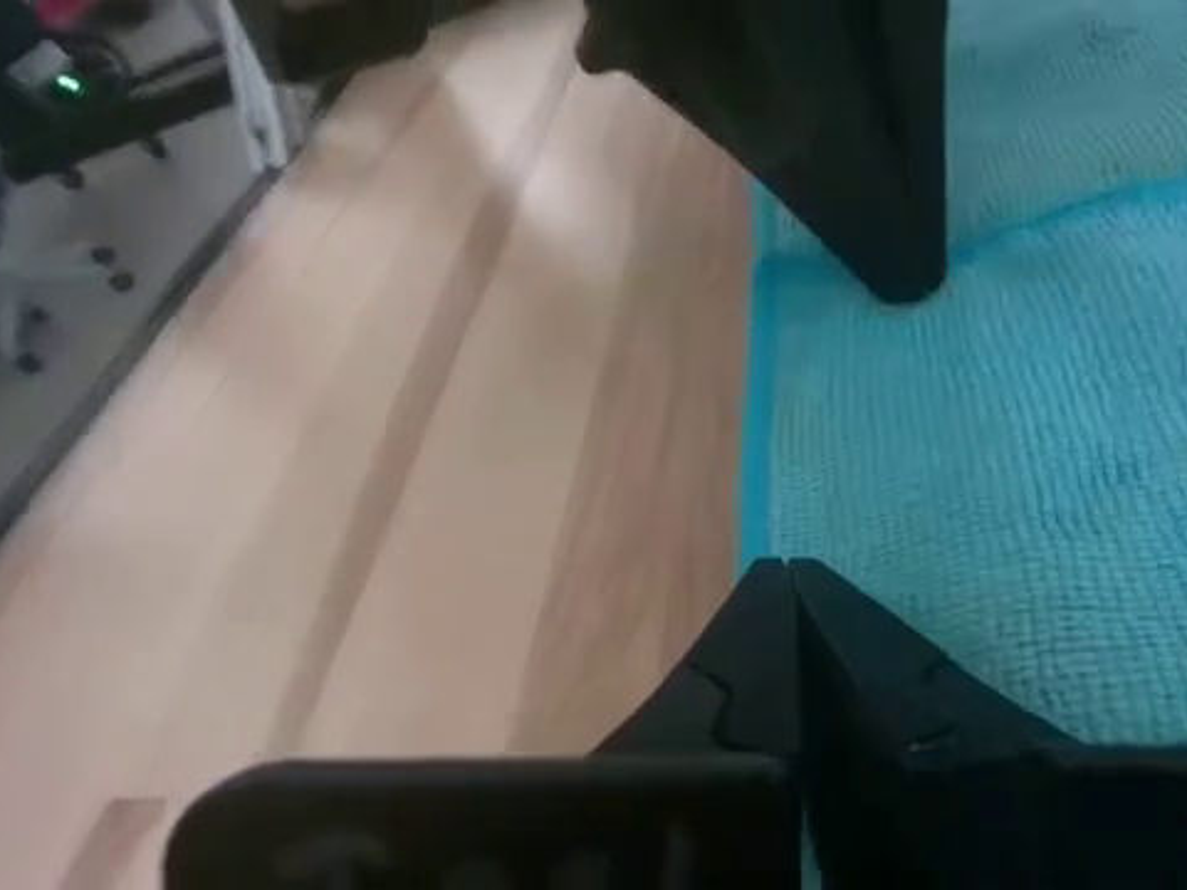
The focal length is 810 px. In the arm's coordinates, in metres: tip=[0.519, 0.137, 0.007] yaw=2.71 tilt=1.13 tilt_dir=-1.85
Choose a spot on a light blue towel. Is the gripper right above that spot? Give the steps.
Light blue towel: pixel (1133, 458)
Going straight down, the gripper lands at: (803, 632)
Gap right in the picture ≈ 0.052 m
Gap up in the picture ≈ 0.017 m
Picture right, in the arm's axes = (cos(yaw), sin(yaw)) = (cos(2.71), sin(2.71)) = (-0.908, 0.418)
Picture up, in the arm's axes = (-sin(yaw), cos(yaw)) = (-0.418, -0.908)
Move = gap right × picture right + gap up × picture up = 0.052 × (-0.908, 0.418) + 0.017 × (-0.418, -0.908) = (-0.054, 0.006) m
Target = tip + move = (0.519, 0.137) + (-0.054, 0.006) = (0.465, 0.143) m
Distance to move = √((-0.054)² + 0.006²) = 0.054 m
Lined up (within 0.02 m)? 0.054 ≥ 0.02, so no
